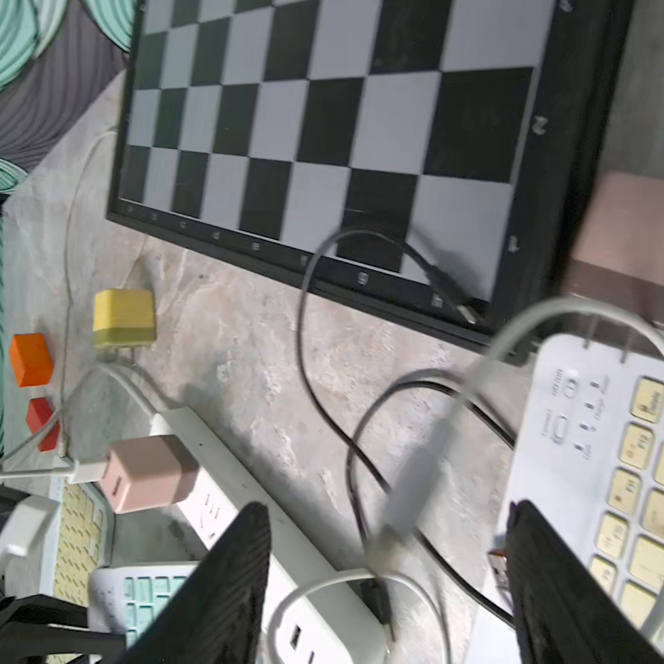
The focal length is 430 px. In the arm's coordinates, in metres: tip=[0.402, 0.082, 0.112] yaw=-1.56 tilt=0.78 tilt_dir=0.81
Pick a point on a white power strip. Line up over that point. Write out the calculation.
White power strip: pixel (332, 632)
Where the gripper would land: (526, 421)
Gap right in the image ≈ -0.088 m
Gap up in the image ≈ -0.105 m
Image right, in the arm's axes = (cos(yaw), sin(yaw)) = (cos(-1.56), sin(-1.56)) = (0.011, -1.000)
Image up, in the arm's axes = (-sin(yaw), cos(yaw)) = (1.000, 0.011)
Move = gap right · image right + gap up · image up = -0.088 · (0.011, -1.000) + (-0.105) · (1.000, 0.011) = (-0.106, 0.087) m
Target = tip + move = (0.402, 0.082) + (-0.106, 0.087) = (0.296, 0.169) m
Length of the move = √((-0.106)² + 0.087²) = 0.137 m
Lined up already (within 0.02 m)? 0.137 ≥ 0.02, so no
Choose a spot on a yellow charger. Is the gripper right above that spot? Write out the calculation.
Yellow charger: pixel (122, 306)
Where the gripper would land: (526, 421)
Gap right in the image ≈ -0.329 m
Gap up in the image ≈ 0.043 m
Image right, in the arm's axes = (cos(yaw), sin(yaw)) = (cos(-1.56), sin(-1.56)) = (0.011, -1.000)
Image up, in the arm's axes = (-sin(yaw), cos(yaw)) = (1.000, 0.011)
Move = gap right · image right + gap up · image up = -0.329 · (0.011, -1.000) + 0.043 · (1.000, 0.011) = (0.039, 0.329) m
Target = tip + move = (0.402, 0.082) + (0.039, 0.329) = (0.441, 0.411) m
Length of the move = √(0.039² + 0.329²) = 0.331 m
Lined up (within 0.02 m)? 0.331 ≥ 0.02, so no
